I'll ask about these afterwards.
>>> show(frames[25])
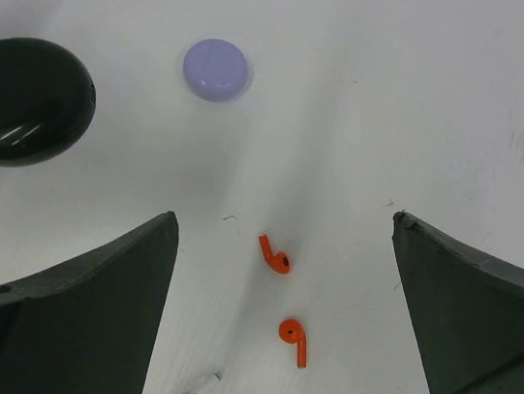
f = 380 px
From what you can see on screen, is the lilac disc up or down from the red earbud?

Up

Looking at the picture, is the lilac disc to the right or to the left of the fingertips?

Left

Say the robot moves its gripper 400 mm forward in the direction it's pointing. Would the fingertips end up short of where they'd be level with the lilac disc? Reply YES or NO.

NO

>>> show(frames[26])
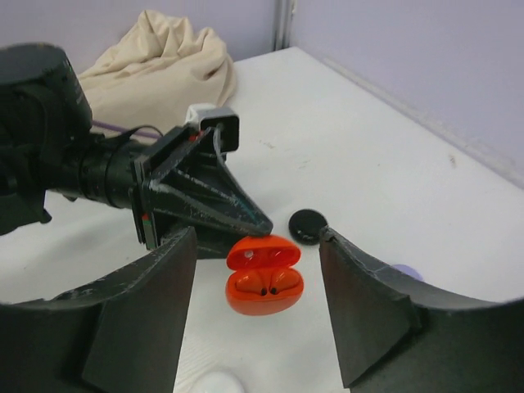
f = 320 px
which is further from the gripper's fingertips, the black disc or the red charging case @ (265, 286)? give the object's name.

The black disc

